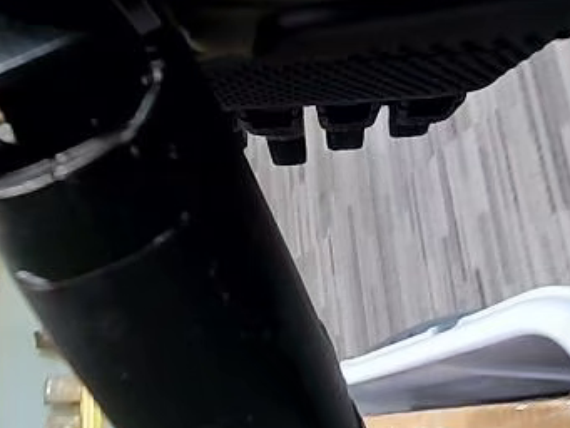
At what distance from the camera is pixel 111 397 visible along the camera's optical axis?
64 mm

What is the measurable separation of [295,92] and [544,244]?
89.5 centimetres

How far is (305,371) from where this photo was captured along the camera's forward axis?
69 mm

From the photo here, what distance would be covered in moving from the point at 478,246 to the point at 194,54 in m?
1.017

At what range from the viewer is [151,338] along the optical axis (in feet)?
0.198

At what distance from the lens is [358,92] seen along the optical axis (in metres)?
0.086

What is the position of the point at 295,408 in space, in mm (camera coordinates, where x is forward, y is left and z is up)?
(68, -1, -27)

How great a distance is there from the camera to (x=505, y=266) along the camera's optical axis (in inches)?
36.47

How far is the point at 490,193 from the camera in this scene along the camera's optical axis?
3.274 feet

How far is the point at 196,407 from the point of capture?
0.064m

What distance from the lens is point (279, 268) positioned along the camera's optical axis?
0.070 meters

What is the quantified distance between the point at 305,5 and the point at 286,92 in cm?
2.5

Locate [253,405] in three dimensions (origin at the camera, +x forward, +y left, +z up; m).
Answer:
(0.065, 0.004, -0.026)

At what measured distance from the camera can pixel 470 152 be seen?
3.513 ft

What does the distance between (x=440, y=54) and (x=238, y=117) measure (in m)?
0.041

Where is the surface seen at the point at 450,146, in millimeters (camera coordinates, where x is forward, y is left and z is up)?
(1131, -363, 146)

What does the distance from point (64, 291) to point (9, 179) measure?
0.013 m

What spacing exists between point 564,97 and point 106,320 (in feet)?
3.224
